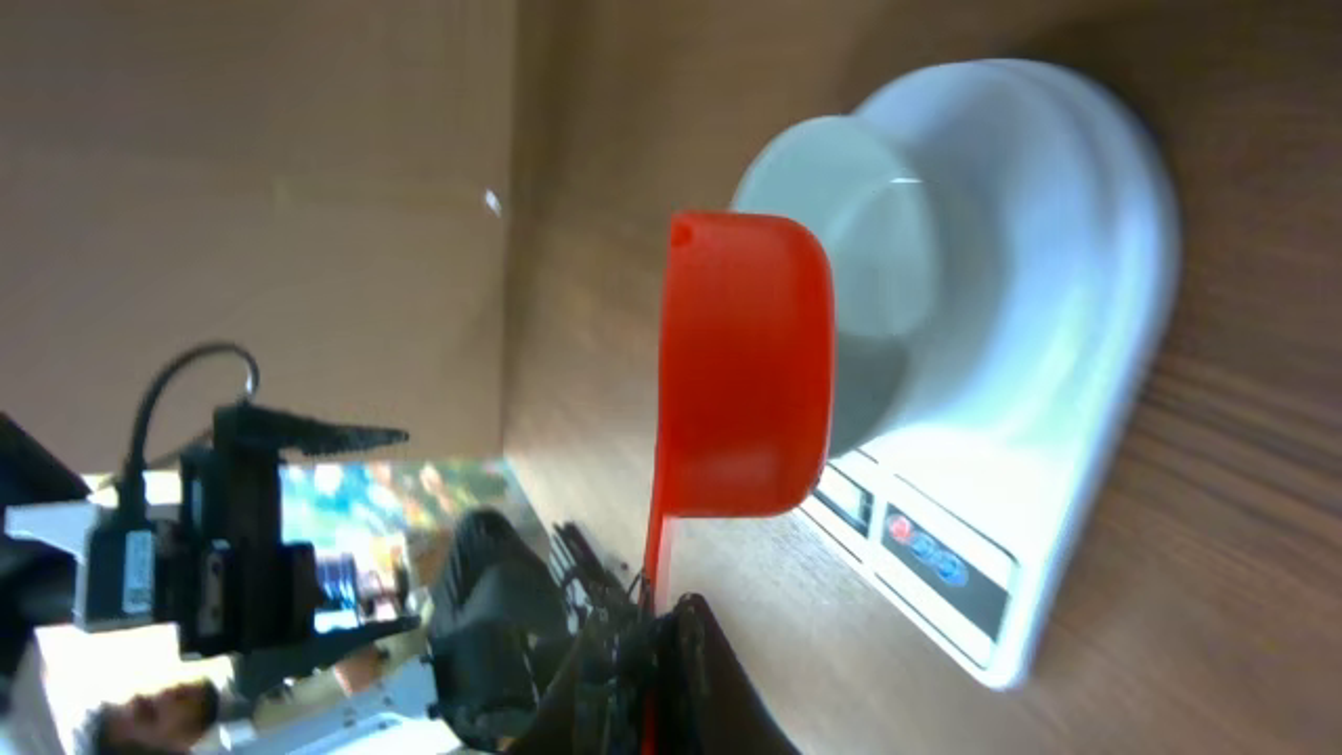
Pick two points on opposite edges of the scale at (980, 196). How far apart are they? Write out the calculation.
True size ~ 20.3 cm
Edges: (923, 69), (1048, 613)
Apparent size = sqrt((1048 - 923)**2 + (613 - 69)**2) = 558 px
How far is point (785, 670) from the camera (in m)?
0.41
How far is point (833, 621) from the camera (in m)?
0.36
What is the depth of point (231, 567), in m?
0.32
